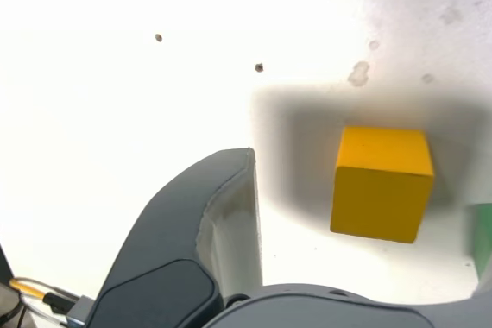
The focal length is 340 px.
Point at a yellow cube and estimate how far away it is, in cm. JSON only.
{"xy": [385, 173], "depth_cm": 14.0}
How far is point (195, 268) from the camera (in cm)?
7.2
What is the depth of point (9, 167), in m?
0.296
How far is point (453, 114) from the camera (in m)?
0.158
